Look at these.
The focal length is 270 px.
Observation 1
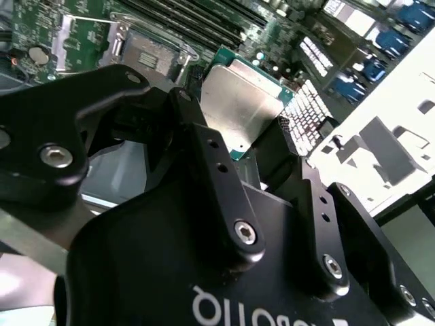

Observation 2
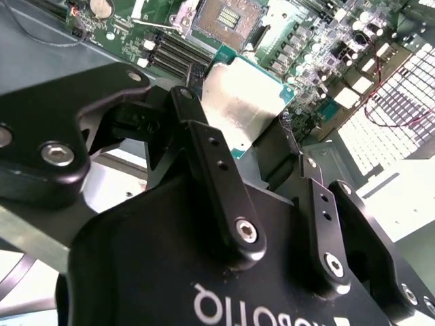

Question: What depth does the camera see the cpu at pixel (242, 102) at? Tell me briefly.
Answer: I'd estimate 14.9 cm.

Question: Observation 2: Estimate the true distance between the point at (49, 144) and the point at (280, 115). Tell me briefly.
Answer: I'd say 12.5 cm.

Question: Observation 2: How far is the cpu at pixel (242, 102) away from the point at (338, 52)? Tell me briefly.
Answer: 20.0 cm

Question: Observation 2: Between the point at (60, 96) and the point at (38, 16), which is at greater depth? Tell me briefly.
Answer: The more distant is the point at (38, 16).

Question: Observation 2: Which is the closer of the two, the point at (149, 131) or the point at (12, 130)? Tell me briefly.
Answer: The point at (12, 130) is closest.

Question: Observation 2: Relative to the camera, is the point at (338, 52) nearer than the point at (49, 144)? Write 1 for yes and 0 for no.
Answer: 0

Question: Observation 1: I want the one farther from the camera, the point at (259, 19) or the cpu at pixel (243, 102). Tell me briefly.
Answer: The point at (259, 19) is further.

